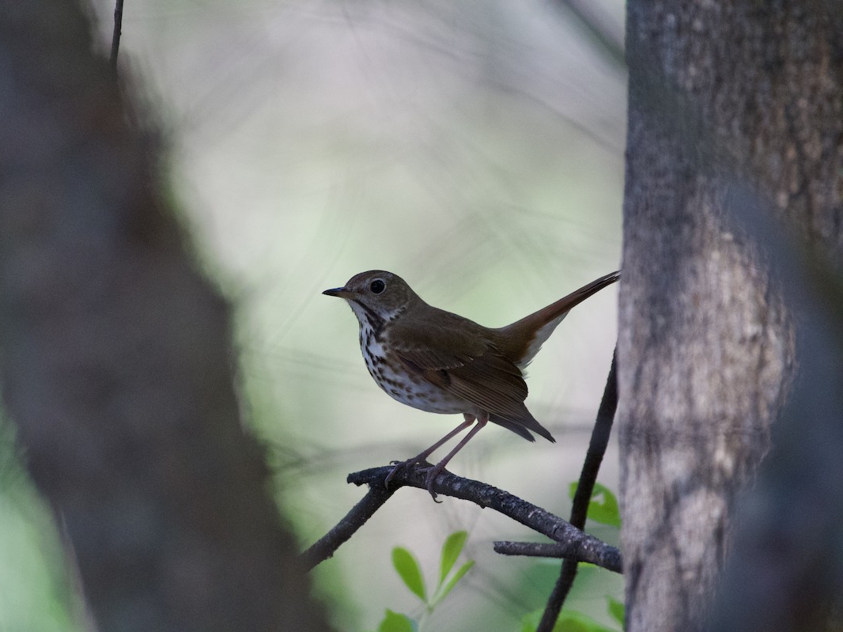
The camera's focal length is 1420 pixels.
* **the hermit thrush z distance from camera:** 80.4 centimeters
